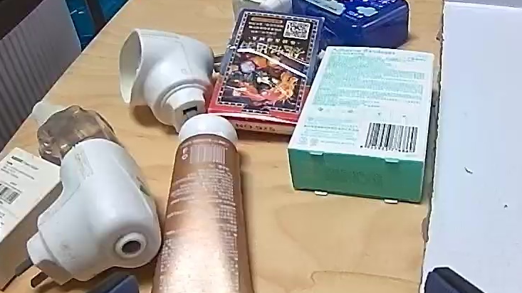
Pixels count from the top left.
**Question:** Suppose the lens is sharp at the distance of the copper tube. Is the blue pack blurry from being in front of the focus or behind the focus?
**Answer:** behind the focus

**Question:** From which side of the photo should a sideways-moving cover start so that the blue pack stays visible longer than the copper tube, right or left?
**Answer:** left

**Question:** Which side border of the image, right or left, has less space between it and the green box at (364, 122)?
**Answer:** right

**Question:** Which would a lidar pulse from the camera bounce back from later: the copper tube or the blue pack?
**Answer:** the blue pack

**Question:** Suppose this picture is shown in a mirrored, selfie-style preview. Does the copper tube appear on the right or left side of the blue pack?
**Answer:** right

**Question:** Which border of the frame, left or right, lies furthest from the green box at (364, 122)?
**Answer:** left

